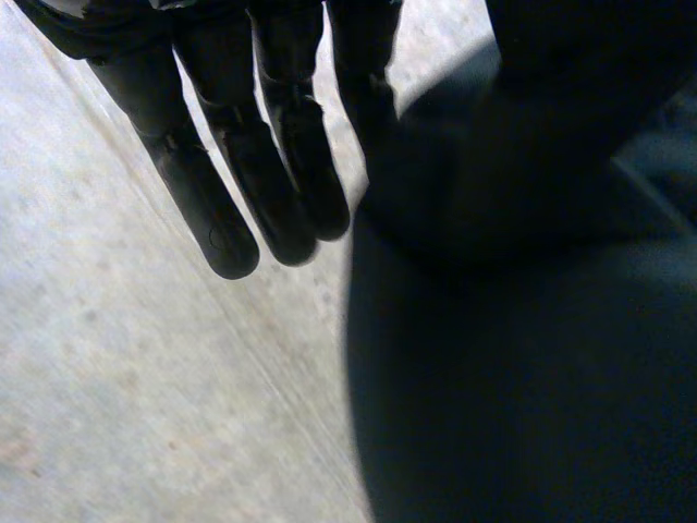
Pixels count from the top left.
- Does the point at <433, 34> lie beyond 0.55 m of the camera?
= Yes
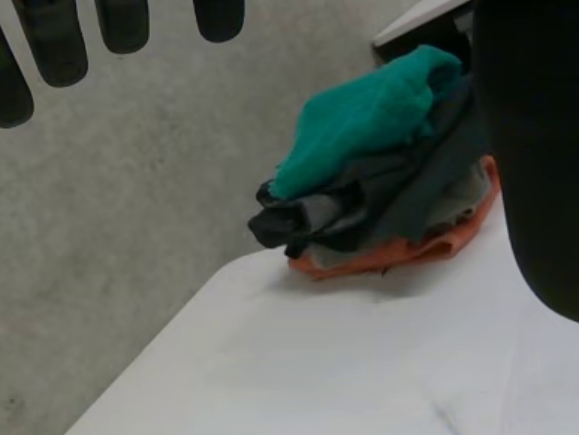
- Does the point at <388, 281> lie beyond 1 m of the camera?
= No
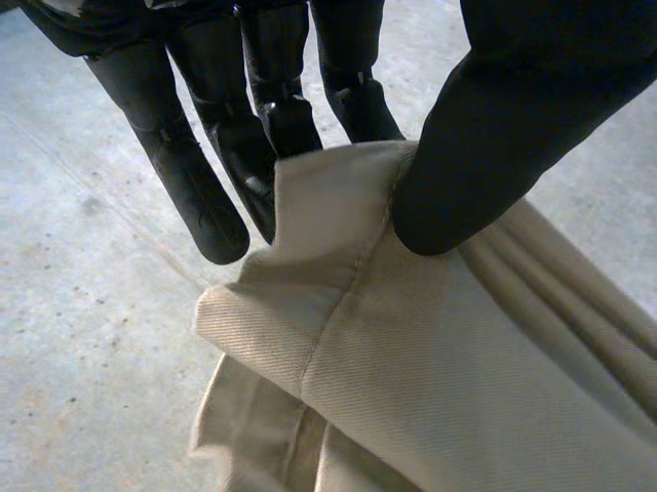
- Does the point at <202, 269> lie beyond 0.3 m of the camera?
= Yes
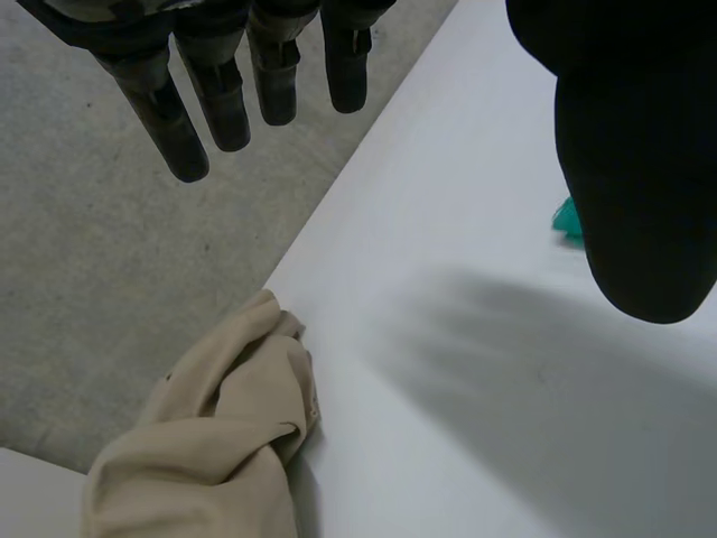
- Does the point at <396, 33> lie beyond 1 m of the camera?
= No
